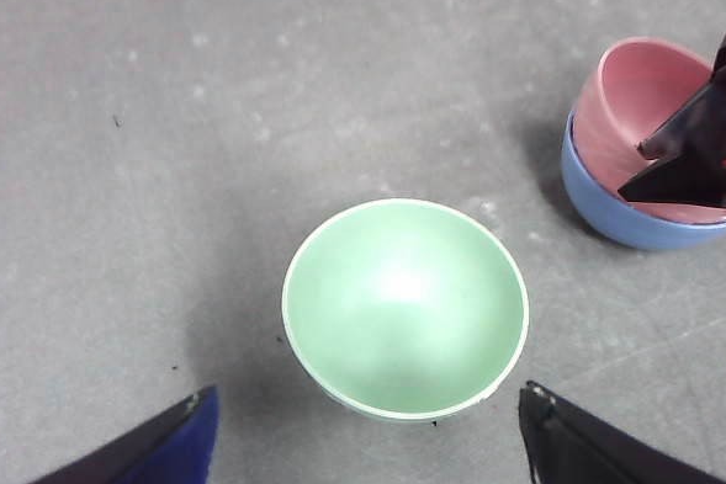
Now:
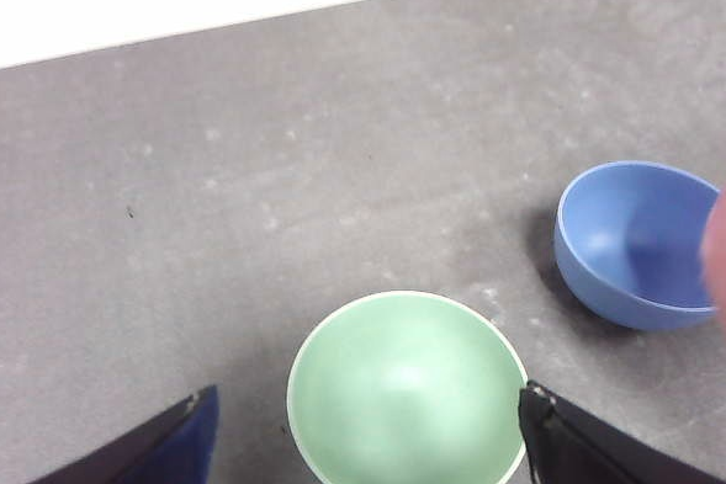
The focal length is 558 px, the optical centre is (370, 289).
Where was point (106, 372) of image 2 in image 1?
[99, 282]
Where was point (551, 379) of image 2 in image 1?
[549, 292]
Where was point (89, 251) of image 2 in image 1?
[75, 161]
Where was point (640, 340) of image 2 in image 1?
[639, 254]
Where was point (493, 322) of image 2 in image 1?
[493, 232]
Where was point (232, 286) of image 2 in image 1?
[224, 198]
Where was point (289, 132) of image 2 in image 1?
[280, 38]
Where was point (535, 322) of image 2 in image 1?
[534, 235]
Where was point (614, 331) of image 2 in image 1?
[613, 246]
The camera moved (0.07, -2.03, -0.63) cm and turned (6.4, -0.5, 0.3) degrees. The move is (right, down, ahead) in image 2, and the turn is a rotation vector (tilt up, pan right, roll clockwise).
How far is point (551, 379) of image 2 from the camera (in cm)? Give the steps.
In image 1: (549, 292)
Lens distortion: small
With the camera's turn undone = (549, 292) rotated by (-6.4, 0.5, -0.3) degrees = (556, 354)
Disparity in y = 354 - 379 = -25 px
Pixels from centre = 354 - 289 = 65 px
Depth = (focal length * move down - pixels from centre * move ahead) / disparity = (558 * (-2.03) - 65 * (-0.63)) / (-25) = (-1132.74 - (-40.95)) / (-25) = -1091.79 / (-25) = 43.7 cm
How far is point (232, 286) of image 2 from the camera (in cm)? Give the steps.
In image 1: (224, 198)
Lens distortion: small
With the camera's turn undone = (224, 198) rotated by (-6.4, 0.5, -0.3) degrees = (231, 262)
Disparity in y = 262 - 286 = -24 px
Pixels from centre = 262 - 289 = -27 px
Depth = (focal length * move down - pixels from centre * move ahead) / disparity = (558 * (-2.03) - (-27) * (-0.63)) / (-24) = (-1132.74 - 17.01) / (-24) = -1149.75 / (-24) = 47.9 cm
